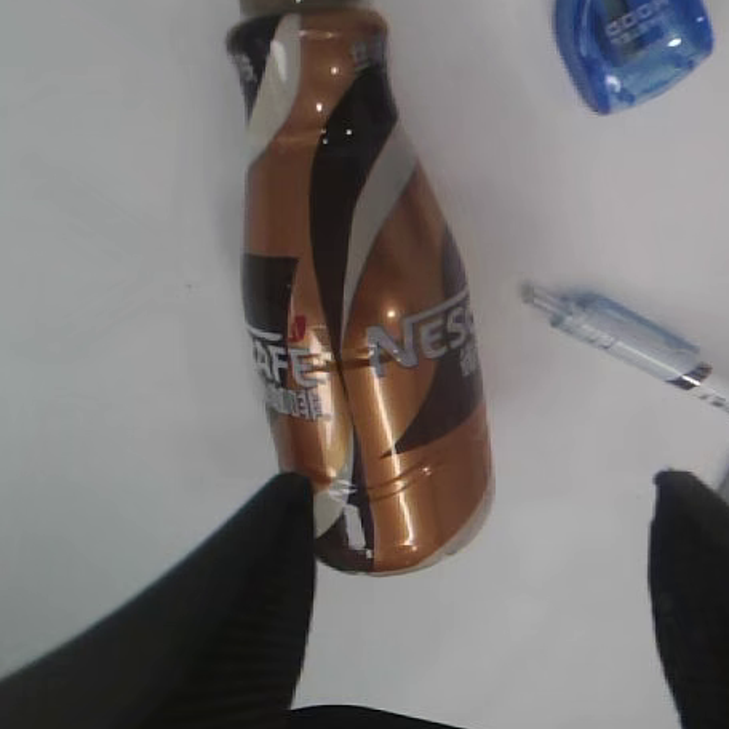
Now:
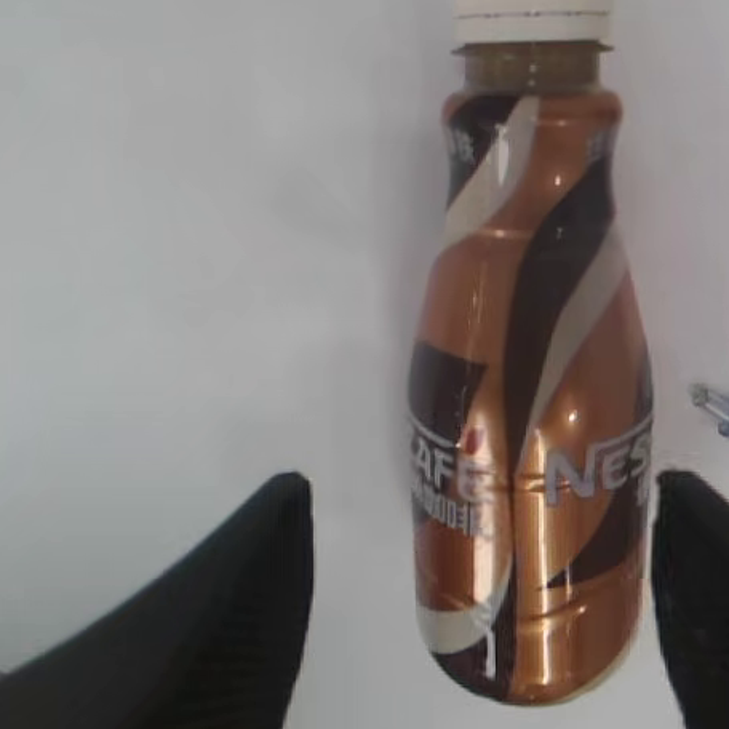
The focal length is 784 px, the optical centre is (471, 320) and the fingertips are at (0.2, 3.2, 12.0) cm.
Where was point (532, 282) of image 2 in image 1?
[326, 178]
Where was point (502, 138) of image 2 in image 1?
[276, 53]
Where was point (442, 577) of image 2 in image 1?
[298, 465]
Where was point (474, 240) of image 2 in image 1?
[271, 150]
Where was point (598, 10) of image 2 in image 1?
out of view
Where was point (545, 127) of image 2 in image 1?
[311, 39]
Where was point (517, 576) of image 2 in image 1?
[360, 448]
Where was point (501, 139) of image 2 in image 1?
[275, 55]
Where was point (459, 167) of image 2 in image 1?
[247, 87]
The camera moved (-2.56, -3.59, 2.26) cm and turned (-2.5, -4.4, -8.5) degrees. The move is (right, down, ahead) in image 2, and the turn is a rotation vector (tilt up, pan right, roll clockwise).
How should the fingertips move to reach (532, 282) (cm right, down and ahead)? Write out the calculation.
In image 1: (326, 178)
Lens distortion: small
Corrected for the turn = (326, 178) rotated by (2.5, 4.4, 8.5) degrees = (411, 129)
Parallax in y = 129 - 282 = -153 px
Pixels from centre = 129 - 320 = -191 px
Depth = (focal length × move down - pixels from centre × move ahead) / parallax = (784 × (-3.59) - (-191) × 2.26) / (-153) = (-2814.56 - (-431.66)) / (-153) = -2382.9 / (-153) = 15.6 cm
Right of the camera = (x - centre x) × depth / focal length = (532 - 471) × 15.6 / 784 = 1.2 cm
Down from the camera = (y - centre y) × depth / focal length = (282 - 320) × 15.6 / 784 = -0.8 cm
From the fingertips = (right, down, depth) - fingertips = (1.2, -0.8, 15.6) - (0.2, 3.2, 12.0) = (1.0, -4.0, 3.6) cm
Would the fingertips close on that exact spot? no
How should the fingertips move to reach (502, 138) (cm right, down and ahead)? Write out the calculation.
In image 1: (276, 53)
Lens distortion: small
Corrected for the turn = (276, 53) rotated by (2.5, 4.4, 8.5) degrees = (380, -3)
Parallax in y = -3 - 138 = -141 px
Pixels from centre = -3 - 320 = -323 px
Depth = (focal length × move down - pixels from centre × move ahead) / parallax = (784 × (-3.59) - (-323) × 2.26) / (-141) = (-2814.56 - (-729.98)) / (-141) = -2084.58 / (-141) = 14.8 cm
Right of the camera = (x - centre x) × depth / focal length = (502 - 471) × 14.8 / 784 = 0.6 cm
Down from the camera = (y - centre y) × depth / focal length = (138 - 320) × 14.8 / 784 = -3.4 cm
From the fingertips = (right, down, depth) - fingertips = (0.6, -3.4, 14.8) - (0.2, 3.2, 12.0) = (0.4, -6.6, 2.8) cm
Would the fingertips close on that exact spot? no
